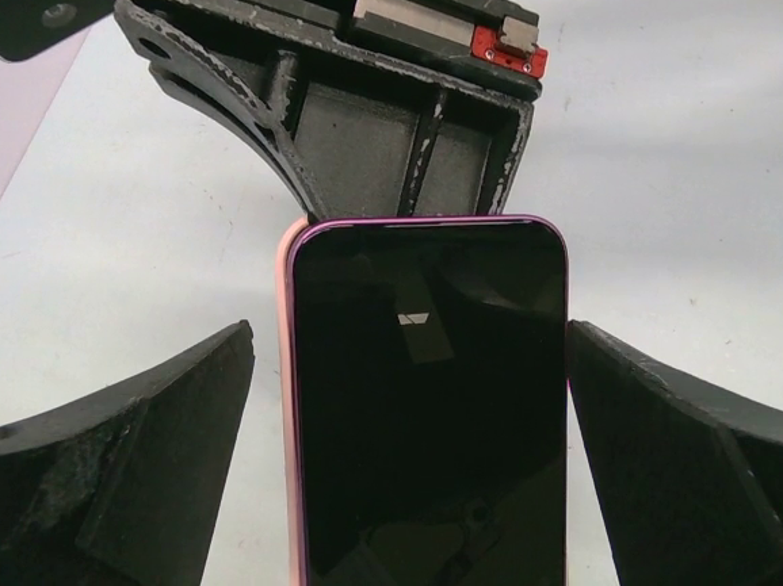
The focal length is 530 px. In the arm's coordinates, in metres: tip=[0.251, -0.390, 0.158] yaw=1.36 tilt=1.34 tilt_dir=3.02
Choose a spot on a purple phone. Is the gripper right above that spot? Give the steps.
Purple phone: at (424, 375)
Where the gripper would land: (408, 328)
Gap right in the picture ~ 0.010 m
Gap up in the picture ~ -0.017 m
Picture right, in the arm's axes = (cos(yaw), sin(yaw)) = (cos(1.36), sin(1.36)) = (0.209, 0.978)
Picture up, in the arm's axes = (-sin(yaw), cos(yaw)) = (-0.978, 0.209)
Move = gap right * picture right + gap up * picture up = 0.010 * (0.209, 0.978) + (-0.017) * (-0.978, 0.209) = (0.019, 0.006) m
New position = tip + move = (0.251, -0.390) + (0.019, 0.006) = (0.270, -0.384) m
Distance to move = sqrt(0.019**2 + 0.006**2) = 0.01992 m
Lined up (within 0.02 m)? 0.01992 < 0.02, so yes
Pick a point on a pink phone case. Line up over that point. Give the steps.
Pink phone case: at (289, 406)
Where the gripper would land: (408, 328)
Gap right in the picture ~ -0.018 m
Gap up in the picture ~ -0.025 m
Picture right, in the arm's axes = (cos(yaw), sin(yaw)) = (cos(1.36), sin(1.36)) = (0.209, 0.978)
Picture up, in the arm's axes = (-sin(yaw), cos(yaw)) = (-0.978, 0.209)
Move = gap right * picture right + gap up * picture up = -0.018 * (0.209, 0.978) + (-0.025) * (-0.978, 0.209) = (0.021, -0.023) m
New position = tip + move = (0.251, -0.390) + (0.021, -0.023) = (0.272, -0.413) m
Distance to move = sqrt(0.021**2 + (-0.023)**2) = 0.031 m
Already lined up (within 0.02 m)? 0.031 >= 0.02, so no
